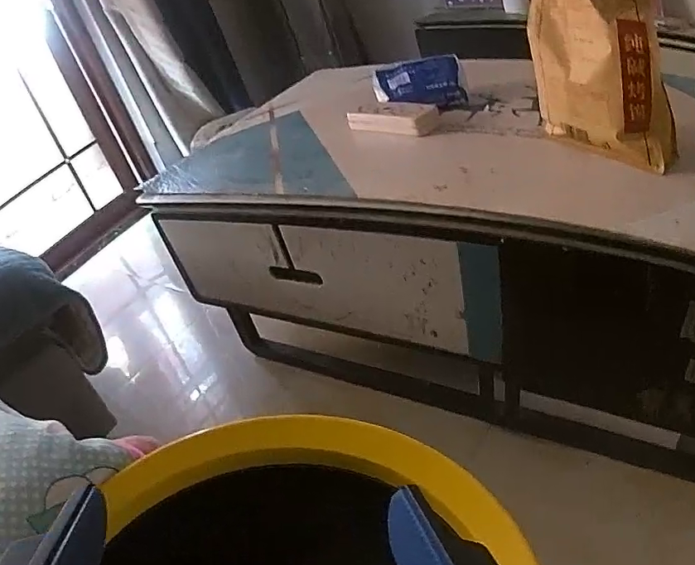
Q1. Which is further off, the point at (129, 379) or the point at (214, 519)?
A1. the point at (129, 379)

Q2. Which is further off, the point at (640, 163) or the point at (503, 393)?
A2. the point at (503, 393)

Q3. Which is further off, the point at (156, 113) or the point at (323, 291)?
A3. the point at (156, 113)

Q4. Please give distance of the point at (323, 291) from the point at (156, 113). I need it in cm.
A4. 145.2 centimeters

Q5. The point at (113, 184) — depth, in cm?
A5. 198.7 centimeters

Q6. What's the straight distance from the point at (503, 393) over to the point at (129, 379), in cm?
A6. 89.4 centimeters

